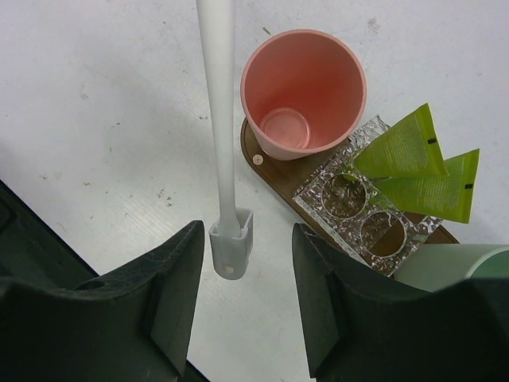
> Distance, please: fingertips to the salmon-pink cup.
[A] 0.356 metres
[B] 0.186 metres
B
